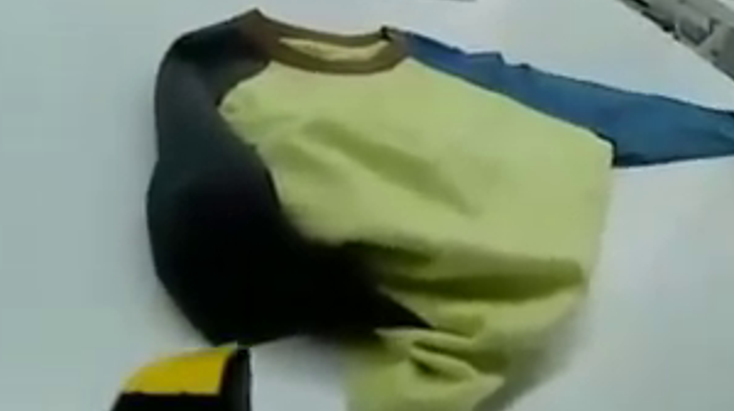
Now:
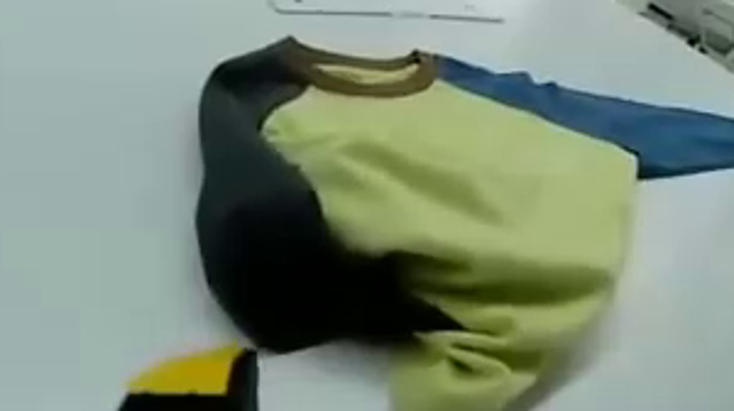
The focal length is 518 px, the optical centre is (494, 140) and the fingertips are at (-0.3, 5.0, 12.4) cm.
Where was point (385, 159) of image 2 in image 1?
[347, 141]
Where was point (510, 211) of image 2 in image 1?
[476, 199]
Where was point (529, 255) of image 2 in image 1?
[497, 247]
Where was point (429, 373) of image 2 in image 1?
[390, 374]
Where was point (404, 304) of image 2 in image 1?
[365, 299]
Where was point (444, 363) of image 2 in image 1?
[406, 364]
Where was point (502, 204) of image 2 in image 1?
[469, 191]
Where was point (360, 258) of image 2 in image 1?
[318, 247]
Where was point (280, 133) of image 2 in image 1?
[238, 111]
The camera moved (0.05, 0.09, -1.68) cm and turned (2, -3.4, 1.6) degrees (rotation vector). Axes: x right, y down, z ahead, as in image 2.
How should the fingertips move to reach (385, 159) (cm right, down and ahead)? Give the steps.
Same point in image 1: (347, 141)
Lens distortion: small
With the camera's turn undone = (347, 141) rotated by (-2, 3.4, -1.6) degrees = (380, 163)
Parallax in x = 380 - 385 = -5 px, too small to triangulate
Depth by eye: about 23.7 cm
Right of the camera = (x - centre x) * depth / focal length = (385 - 494) * 23.7 / 518 = -5.0 cm
Down from the camera = (y - centre y) * depth / focal length = (159 - 140) * 23.7 / 518 = 0.9 cm
From the fingertips = (right, down, depth) - fingertips = (-5.0, 0.9, 23.7) - (-0.3, 5.0, 12.4) = (-4.7, -4.1, 11.3) cm
Between the fingers? no
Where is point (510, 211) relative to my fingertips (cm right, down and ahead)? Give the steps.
Same point in image 1: (476, 199)
Lens distortion: small
With the camera's turn undone = (476, 199) rotated by (-2, 3.4, -1.6) degrees = (509, 217)
Parallax in y = 217 - 211 = 6 px, too small to triangulate
Depth by eye: about 27.6 cm
Right of the camera = (x - centre x) * depth / focal length = (510 - 494) * 27.6 / 518 = 0.9 cm
Down from the camera = (y - centre y) * depth / focal length = (211 - 140) * 27.6 / 518 = 3.8 cm
From the fingertips = (right, down, depth) - fingertips = (0.9, 3.8, 27.6) - (-0.3, 5.0, 12.4) = (1.2, -1.2, 15.2) cm
Between the fingers? no
